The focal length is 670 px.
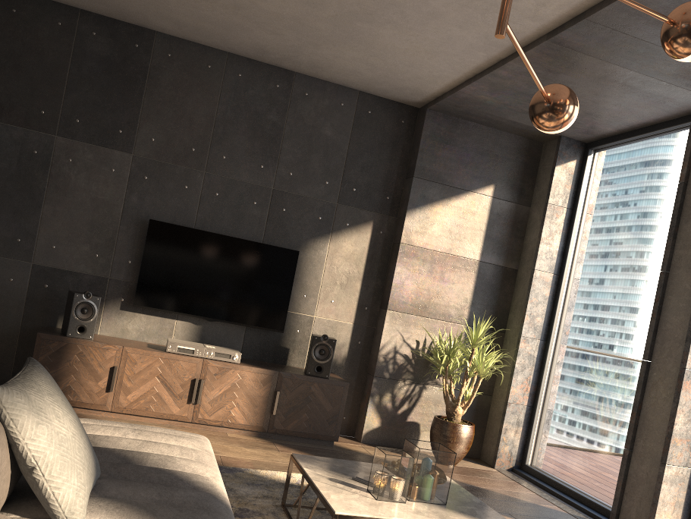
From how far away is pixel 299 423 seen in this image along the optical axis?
5.35 m

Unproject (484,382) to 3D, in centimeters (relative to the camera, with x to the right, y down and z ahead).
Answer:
(129, 115, 616)

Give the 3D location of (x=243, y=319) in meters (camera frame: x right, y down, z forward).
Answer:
(-0.86, 0.51, 5.67)

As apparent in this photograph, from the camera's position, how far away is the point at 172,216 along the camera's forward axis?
18.4ft

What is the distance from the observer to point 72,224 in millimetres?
5385

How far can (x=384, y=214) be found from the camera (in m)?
6.11

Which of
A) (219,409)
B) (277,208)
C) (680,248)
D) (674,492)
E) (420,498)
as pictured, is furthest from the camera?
(277,208)

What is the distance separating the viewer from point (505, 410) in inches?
231

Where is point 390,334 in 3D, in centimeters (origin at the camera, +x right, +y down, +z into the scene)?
(40, 66, 591)

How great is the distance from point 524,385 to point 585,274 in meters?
1.11

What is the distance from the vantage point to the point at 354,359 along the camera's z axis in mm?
6026

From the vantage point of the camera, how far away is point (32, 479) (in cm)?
195

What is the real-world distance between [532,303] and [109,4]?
13.8ft

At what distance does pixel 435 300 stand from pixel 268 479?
8.34ft

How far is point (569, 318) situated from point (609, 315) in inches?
20.3

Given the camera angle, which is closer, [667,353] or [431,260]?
[667,353]

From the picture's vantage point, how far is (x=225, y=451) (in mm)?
4643

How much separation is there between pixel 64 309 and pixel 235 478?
2.30 m

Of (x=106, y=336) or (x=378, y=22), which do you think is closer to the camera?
(x=378, y=22)

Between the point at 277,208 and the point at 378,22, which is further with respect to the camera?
the point at 277,208

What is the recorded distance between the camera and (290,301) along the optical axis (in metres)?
5.87

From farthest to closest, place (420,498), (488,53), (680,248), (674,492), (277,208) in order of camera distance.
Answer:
(277,208) → (488,53) → (680,248) → (674,492) → (420,498)

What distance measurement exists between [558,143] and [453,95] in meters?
1.15
